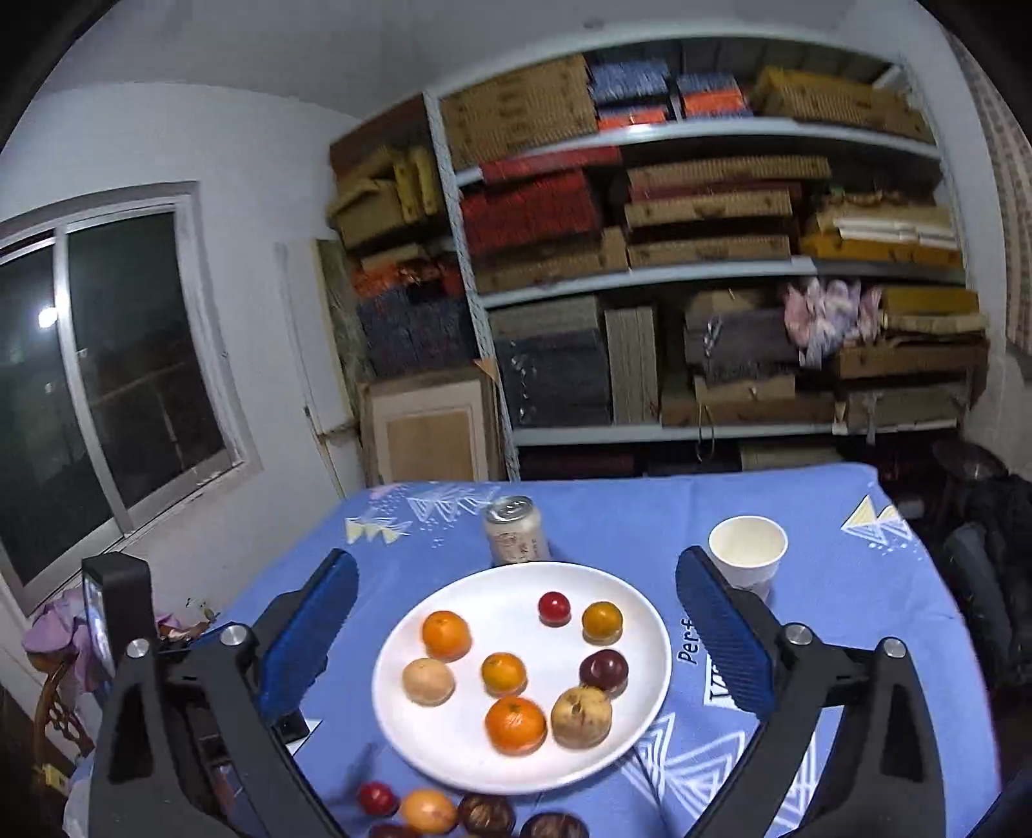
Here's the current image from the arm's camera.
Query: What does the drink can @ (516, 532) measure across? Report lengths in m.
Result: 0.061
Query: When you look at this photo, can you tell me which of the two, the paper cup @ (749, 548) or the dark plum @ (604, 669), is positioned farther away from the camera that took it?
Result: paper cup
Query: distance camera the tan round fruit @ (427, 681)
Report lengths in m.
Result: 0.287
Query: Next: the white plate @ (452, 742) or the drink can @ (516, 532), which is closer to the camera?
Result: white plate
